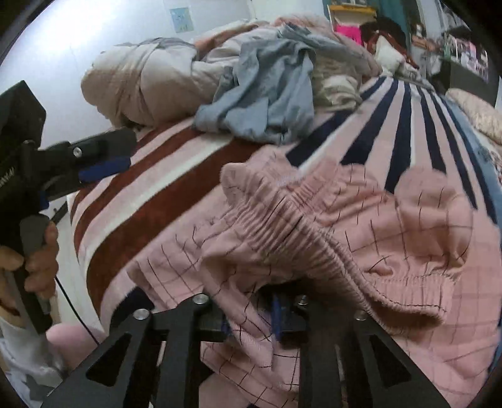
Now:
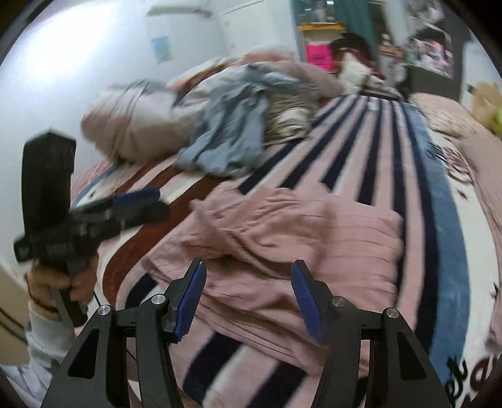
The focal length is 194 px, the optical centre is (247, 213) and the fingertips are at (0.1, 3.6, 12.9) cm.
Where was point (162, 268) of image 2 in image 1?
[159, 290]
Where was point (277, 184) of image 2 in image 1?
[340, 159]
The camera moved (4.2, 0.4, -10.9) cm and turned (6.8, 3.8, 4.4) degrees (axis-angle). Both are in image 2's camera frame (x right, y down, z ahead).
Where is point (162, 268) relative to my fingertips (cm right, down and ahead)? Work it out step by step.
In image 1: (159, 290)
Lens distortion: noticeable, but triangulation still works here
Corrected for the turn = (159, 290) rotated by (-6.8, -3.8, -4.4) degrees = (145, 329)
Disparity in y = 329 - 268 = 61 px
Pixels from centre = 329 - 213 = 116 px
Depth = (focal length * move down - pixels from centre * move ahead) / disparity = (194 * 0.4 - 116 * (-10.9)) / 61 = (77.6 - (-1264.4)) / 61 = 1342 / 61 = 22.0 cm
Right of the camera ≈ -10.7 cm
Down from the camera ≈ 6.9 cm
From the fingertips = (right, down, depth) - fingertips = (-10.7, 6.9, 22.0) - (0.1, 3.6, 12.9) = (-10.8, 3.3, 9.1) cm
Between the fingers? no
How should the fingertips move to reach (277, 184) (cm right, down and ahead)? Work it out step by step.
In image 1: (340, 159)
Lens distortion: too large to triangulate
Estimated depth ≈ 34.7 cm
Right of the camera ≈ 5.5 cm
Down from the camera ≈ -5.4 cm
From the fingertips = (right, down, depth) - fingertips = (5.5, -5.4, 34.7) - (0.1, 3.6, 12.9) = (5.4, -9.0, 21.8) cm
Between the fingers? no
